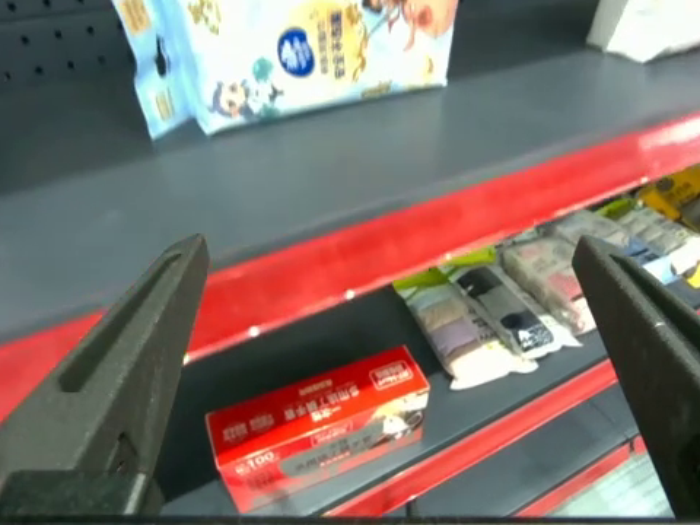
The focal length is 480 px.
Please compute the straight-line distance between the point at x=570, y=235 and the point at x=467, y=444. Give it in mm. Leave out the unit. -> 433
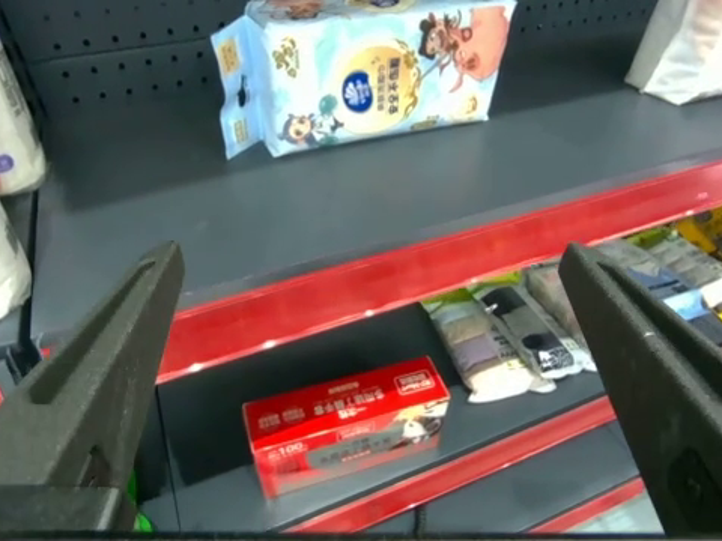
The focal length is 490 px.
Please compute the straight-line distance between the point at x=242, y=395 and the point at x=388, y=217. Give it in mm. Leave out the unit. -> 487
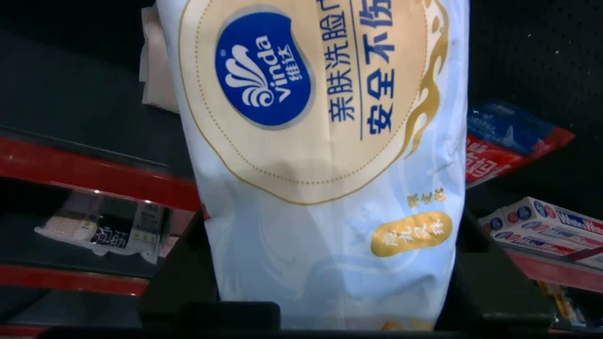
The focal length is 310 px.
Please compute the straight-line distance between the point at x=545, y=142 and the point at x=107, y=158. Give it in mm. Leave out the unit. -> 520
